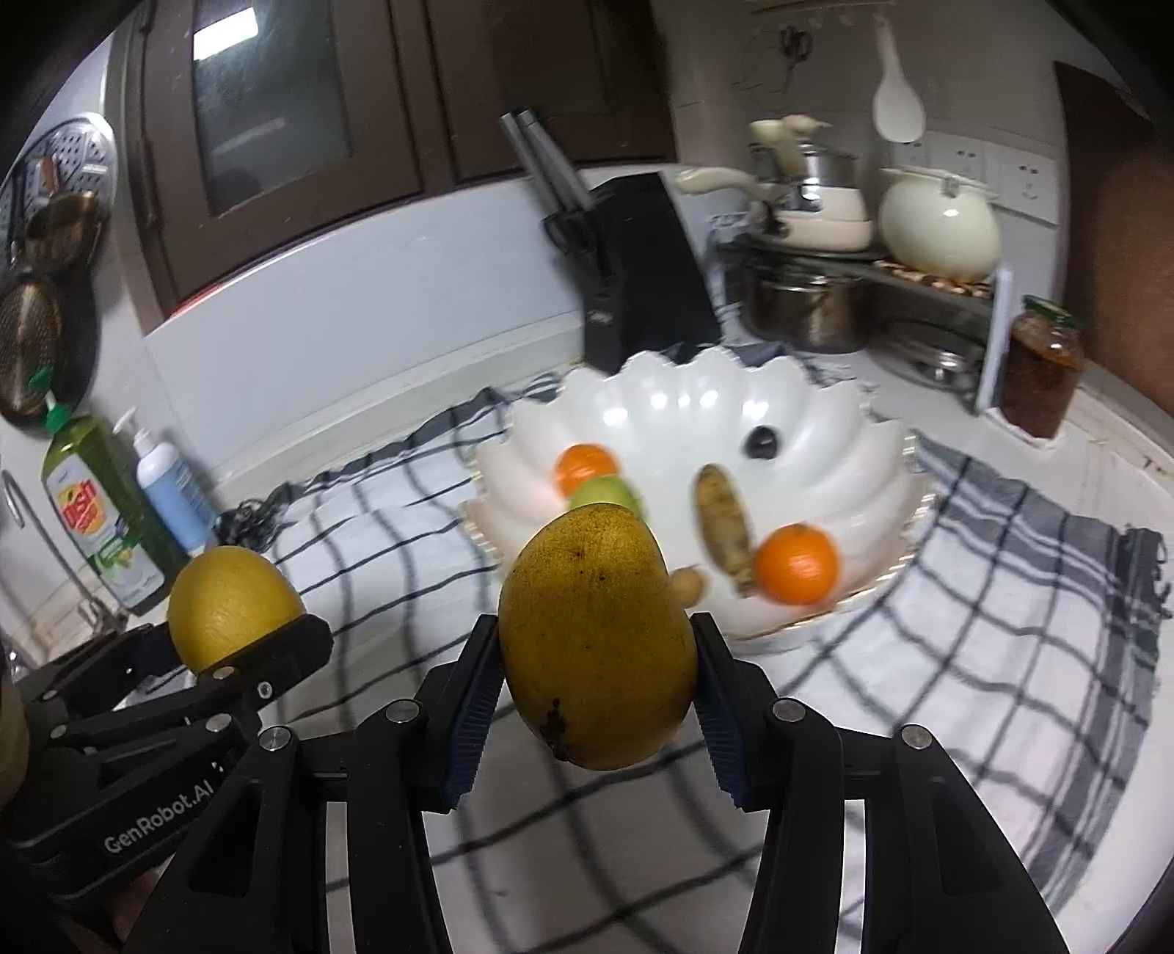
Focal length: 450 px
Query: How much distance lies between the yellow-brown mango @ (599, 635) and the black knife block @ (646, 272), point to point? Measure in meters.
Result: About 0.452 m apart.
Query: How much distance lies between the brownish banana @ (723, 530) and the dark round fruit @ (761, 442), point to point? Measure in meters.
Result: About 0.110 m apart.
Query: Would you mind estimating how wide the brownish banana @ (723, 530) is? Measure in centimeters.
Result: 2.9 cm wide.
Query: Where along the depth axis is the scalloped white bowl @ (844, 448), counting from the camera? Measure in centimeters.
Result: The depth is 29.2 cm.
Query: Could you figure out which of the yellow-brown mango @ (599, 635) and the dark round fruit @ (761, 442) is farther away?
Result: My answer is the dark round fruit.
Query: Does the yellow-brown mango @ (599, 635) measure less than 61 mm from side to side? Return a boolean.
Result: true
